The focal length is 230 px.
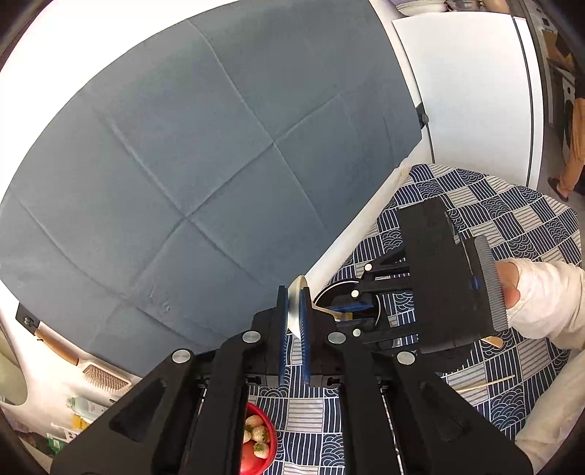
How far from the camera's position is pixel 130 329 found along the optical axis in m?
0.332

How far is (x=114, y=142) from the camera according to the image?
0.780 ft

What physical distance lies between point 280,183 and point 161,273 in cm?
28.0

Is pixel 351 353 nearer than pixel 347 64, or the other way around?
pixel 351 353

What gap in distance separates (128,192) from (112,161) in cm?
5.8

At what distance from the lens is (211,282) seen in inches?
16.18

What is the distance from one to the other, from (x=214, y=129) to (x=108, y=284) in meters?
0.325

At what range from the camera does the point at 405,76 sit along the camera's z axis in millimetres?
569

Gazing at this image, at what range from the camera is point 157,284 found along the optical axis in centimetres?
34.6

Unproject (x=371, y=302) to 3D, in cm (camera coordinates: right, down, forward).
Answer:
(7.4, 5.9, 19.2)

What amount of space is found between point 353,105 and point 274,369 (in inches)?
22.51

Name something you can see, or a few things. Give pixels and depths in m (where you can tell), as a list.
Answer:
- grey padded panel (219, 164): 0.352 m
- chopstick (483, 384)

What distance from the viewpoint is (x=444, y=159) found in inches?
30.46

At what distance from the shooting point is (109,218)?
268 mm

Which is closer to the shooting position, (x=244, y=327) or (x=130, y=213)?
(x=130, y=213)

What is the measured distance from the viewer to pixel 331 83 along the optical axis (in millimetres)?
417

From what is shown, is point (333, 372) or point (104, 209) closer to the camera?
point (333, 372)

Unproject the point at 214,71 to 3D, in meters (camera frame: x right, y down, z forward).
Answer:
(-0.129, -0.277, 0.283)
